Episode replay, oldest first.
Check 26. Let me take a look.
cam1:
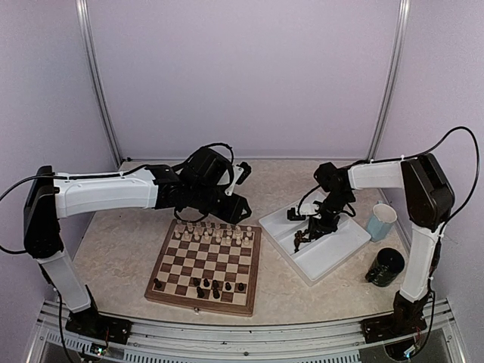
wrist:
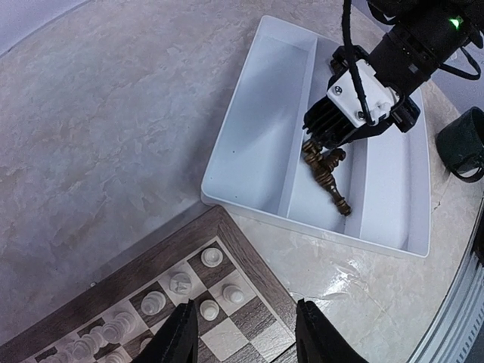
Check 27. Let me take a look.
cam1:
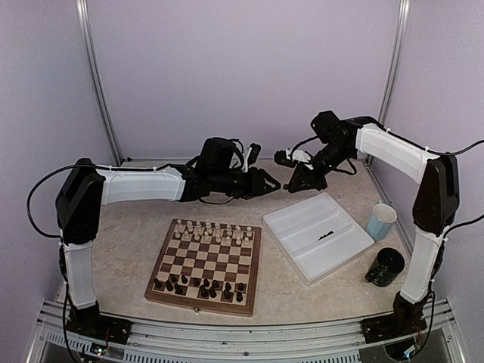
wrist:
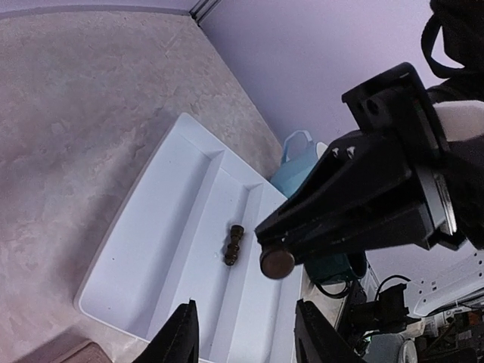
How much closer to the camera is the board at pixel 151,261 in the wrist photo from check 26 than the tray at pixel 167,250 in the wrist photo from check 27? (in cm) 6.9 cm.
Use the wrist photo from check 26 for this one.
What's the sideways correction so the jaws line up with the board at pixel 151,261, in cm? Left by 7.7 cm.
